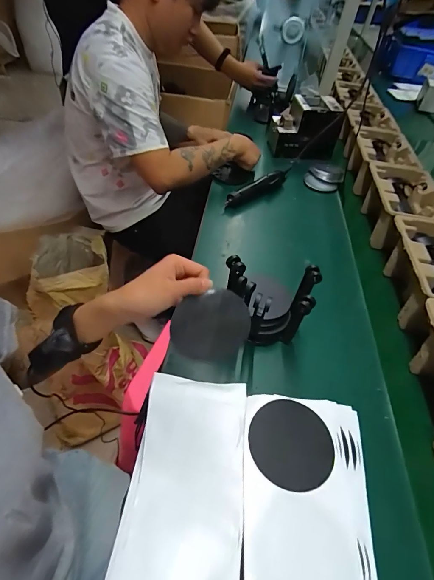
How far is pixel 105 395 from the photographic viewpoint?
1.045 metres

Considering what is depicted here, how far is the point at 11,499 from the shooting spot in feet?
0.852

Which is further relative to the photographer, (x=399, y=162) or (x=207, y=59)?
(x=207, y=59)

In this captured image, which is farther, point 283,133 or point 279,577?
point 283,133

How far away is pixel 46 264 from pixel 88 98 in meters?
0.496

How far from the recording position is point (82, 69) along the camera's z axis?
705 mm

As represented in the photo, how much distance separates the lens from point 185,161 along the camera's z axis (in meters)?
0.762

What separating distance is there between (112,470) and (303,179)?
825 mm

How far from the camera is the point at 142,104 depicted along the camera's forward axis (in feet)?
2.326

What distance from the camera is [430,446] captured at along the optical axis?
48.5 centimetres

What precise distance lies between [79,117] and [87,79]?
108 millimetres

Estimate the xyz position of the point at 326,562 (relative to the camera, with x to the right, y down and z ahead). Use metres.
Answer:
(0.102, 0.255, 0.325)

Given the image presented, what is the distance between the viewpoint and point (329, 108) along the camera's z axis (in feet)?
3.083

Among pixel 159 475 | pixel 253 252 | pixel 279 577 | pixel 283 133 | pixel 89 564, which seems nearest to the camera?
pixel 279 577

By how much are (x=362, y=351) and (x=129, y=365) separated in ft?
2.501

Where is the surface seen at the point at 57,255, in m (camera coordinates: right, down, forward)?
(-0.487, -0.107, 0.983)

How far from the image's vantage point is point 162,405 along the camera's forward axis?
37.7 centimetres

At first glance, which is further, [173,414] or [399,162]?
[399,162]

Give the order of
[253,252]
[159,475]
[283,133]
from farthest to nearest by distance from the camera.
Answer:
1. [283,133]
2. [253,252]
3. [159,475]

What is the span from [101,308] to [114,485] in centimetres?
34.6

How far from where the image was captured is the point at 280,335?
1.786ft

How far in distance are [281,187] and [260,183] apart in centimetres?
7.3

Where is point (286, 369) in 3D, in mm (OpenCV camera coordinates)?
(114, 132, 557)
